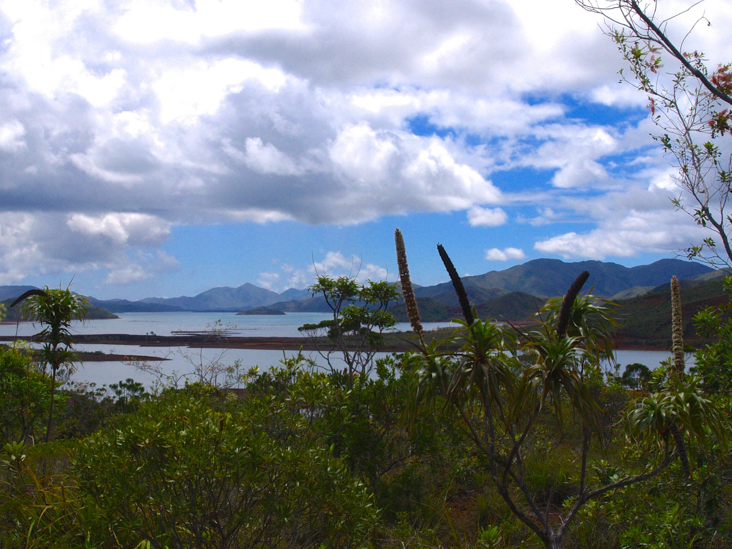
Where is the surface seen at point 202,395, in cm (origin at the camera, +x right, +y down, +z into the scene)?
(-210, 155, 636)

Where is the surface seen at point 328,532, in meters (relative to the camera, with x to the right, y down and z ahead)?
(-0.30, 2.06, 3.99)

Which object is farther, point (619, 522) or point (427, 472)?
point (427, 472)

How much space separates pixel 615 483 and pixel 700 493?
0.79 m

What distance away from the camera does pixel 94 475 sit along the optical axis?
151 inches

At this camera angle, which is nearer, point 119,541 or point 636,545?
point 119,541

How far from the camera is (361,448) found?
21.6 ft

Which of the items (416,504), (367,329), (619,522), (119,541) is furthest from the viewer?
(367,329)

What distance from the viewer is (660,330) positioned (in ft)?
99.7

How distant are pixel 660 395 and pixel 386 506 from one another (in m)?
3.72

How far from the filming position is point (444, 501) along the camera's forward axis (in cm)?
697

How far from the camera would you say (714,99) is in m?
6.59

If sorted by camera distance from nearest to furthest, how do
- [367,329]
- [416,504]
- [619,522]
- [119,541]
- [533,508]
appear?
[119,541]
[533,508]
[619,522]
[416,504]
[367,329]

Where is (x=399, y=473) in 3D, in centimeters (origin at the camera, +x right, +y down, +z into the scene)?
(55, 328, 827)

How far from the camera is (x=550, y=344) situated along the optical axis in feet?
11.9

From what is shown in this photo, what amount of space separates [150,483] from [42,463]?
264cm

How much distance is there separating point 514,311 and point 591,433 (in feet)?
177

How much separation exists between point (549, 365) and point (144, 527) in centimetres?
327

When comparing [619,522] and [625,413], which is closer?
[625,413]

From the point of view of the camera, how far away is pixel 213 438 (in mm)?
3504

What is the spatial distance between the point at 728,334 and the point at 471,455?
11.1 ft

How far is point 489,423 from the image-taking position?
3915 mm

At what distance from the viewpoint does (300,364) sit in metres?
5.48
